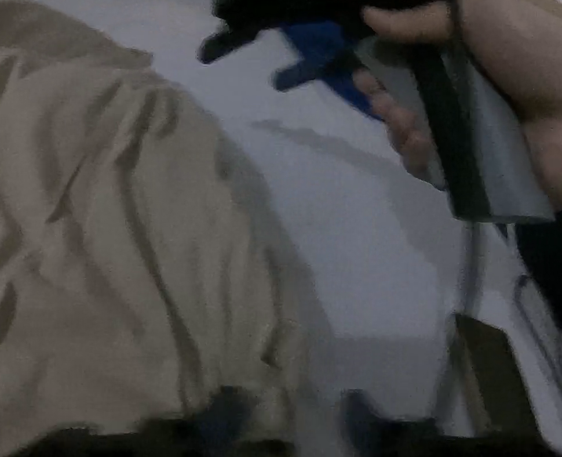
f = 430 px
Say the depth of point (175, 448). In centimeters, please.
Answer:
Around 8.1 centimetres.
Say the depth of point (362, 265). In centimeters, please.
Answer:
Around 38.1 centimetres.
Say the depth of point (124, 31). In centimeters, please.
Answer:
Around 51.6 centimetres.
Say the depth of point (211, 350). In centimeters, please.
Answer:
Around 22.1 centimetres.
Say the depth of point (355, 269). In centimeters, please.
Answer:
Around 36.8 centimetres.
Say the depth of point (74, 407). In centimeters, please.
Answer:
Around 16.0 centimetres.
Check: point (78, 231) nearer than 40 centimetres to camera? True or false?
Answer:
true
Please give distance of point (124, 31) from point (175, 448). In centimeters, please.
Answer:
That's roughly 57.5 centimetres.
